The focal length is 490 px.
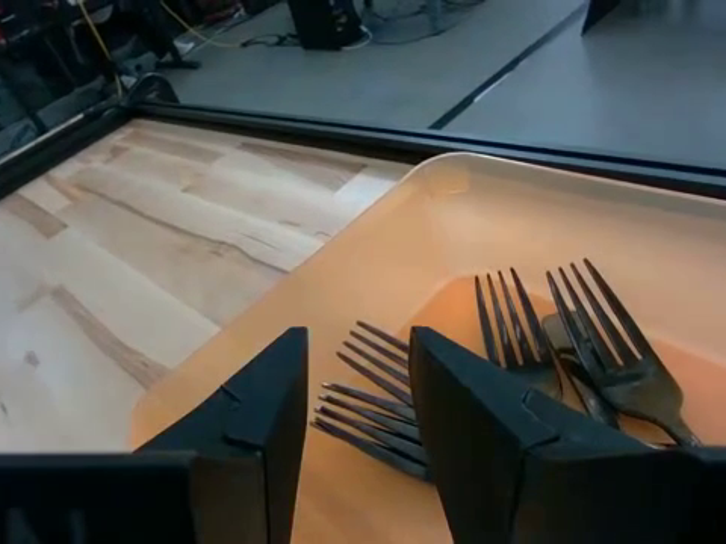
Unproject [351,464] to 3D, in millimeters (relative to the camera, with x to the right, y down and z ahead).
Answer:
(-5, 78, 201)

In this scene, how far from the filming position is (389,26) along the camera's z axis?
3.519m

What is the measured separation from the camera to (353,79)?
9.884 feet

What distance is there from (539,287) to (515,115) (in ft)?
6.966

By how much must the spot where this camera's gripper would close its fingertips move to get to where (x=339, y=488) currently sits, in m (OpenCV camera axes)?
(-0.011, 0.068, 0.085)

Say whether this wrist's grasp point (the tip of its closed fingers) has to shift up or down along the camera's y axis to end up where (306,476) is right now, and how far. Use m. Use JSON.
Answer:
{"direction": "down", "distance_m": 0.066}

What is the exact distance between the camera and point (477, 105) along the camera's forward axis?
7.644 feet

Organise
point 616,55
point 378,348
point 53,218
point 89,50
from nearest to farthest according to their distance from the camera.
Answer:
point 378,348, point 53,218, point 616,55, point 89,50

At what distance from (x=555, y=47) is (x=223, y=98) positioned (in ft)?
7.081

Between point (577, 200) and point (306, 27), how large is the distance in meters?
3.805

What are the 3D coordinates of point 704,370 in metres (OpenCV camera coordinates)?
(0.127, 0.037, 0.194)

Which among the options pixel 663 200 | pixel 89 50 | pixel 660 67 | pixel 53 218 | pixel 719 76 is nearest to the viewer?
pixel 663 200

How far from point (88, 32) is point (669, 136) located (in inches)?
166.91

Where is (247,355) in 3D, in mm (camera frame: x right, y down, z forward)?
(-45, 32, 188)

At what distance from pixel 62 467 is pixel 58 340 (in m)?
0.346

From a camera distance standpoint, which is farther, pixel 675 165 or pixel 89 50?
pixel 89 50

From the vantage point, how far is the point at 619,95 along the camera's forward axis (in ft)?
6.766

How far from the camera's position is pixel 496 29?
2.973 metres

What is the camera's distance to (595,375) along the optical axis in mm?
194

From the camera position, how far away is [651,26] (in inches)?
96.53

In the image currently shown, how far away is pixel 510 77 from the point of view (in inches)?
96.70

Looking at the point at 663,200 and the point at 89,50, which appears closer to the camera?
the point at 663,200

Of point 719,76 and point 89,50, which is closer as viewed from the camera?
point 719,76

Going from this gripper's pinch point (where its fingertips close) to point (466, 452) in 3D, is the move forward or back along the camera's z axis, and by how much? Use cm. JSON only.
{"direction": "back", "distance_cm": 3.0}

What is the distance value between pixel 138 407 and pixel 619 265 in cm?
19.1

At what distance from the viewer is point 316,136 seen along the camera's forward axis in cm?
43.2

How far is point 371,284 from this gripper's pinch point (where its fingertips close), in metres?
0.118
